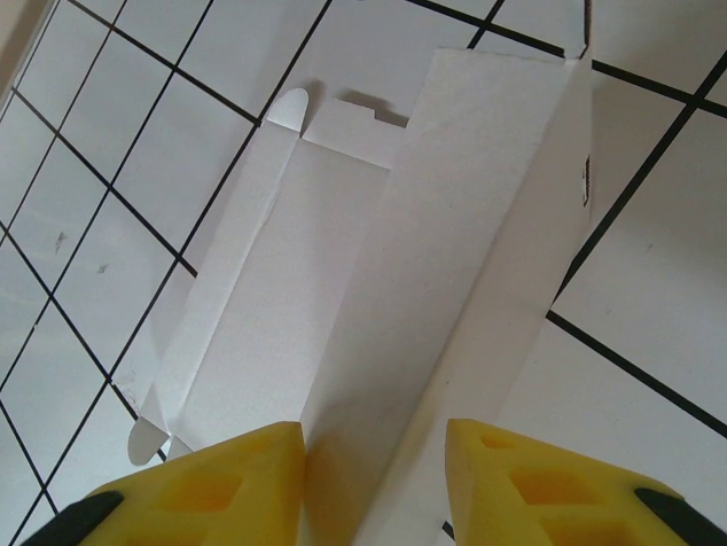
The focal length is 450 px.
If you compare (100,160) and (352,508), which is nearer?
(352,508)

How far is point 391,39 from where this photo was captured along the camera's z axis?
24.5 centimetres

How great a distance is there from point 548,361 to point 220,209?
207 millimetres

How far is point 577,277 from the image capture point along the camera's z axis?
0.186 metres

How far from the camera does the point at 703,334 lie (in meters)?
0.164

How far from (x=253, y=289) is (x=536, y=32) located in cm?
19.5

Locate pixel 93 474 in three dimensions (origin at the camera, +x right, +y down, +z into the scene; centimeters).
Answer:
(-18.2, 13.6, 30.1)

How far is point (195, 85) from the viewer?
12.32 inches

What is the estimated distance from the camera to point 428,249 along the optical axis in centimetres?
9.1

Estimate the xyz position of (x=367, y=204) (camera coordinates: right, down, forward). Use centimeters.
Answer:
(0.2, -3.5, 23.6)

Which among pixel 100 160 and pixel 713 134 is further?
pixel 100 160

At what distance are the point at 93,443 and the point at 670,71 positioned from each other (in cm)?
38.6

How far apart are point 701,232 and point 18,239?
47.8 cm

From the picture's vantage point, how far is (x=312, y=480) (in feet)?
0.294

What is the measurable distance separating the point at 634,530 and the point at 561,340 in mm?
140

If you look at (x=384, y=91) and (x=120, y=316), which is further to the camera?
(x=120, y=316)

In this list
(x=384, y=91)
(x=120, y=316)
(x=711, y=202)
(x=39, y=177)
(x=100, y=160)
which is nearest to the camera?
(x=711, y=202)

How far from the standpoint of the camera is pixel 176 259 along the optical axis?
0.295 m

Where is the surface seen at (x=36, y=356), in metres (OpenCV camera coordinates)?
(-0.257, 0.065, 0.351)

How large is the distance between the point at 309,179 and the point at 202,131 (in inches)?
3.90

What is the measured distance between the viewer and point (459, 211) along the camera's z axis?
90 mm

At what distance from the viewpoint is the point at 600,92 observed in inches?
7.60

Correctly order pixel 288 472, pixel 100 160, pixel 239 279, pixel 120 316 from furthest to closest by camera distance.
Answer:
pixel 100 160 > pixel 120 316 > pixel 239 279 > pixel 288 472
